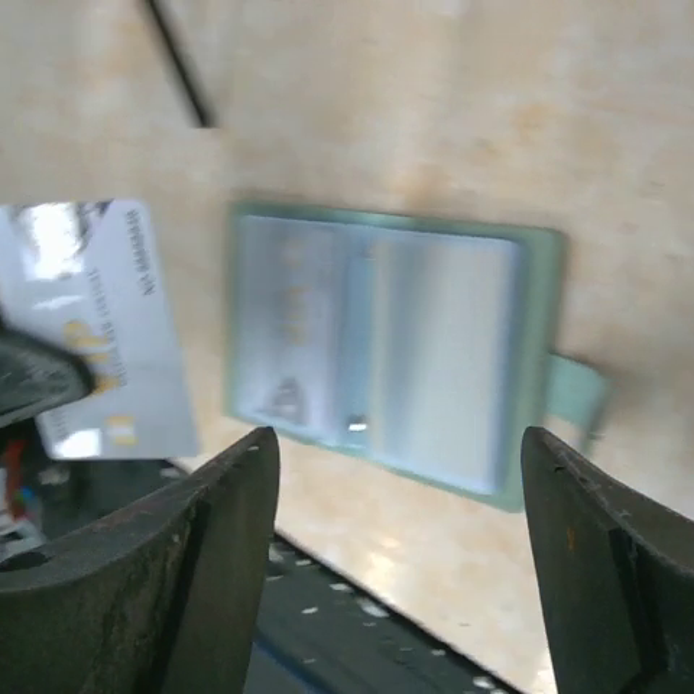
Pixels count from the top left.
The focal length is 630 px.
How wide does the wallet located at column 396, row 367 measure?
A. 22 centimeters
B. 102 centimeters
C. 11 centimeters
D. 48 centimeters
C
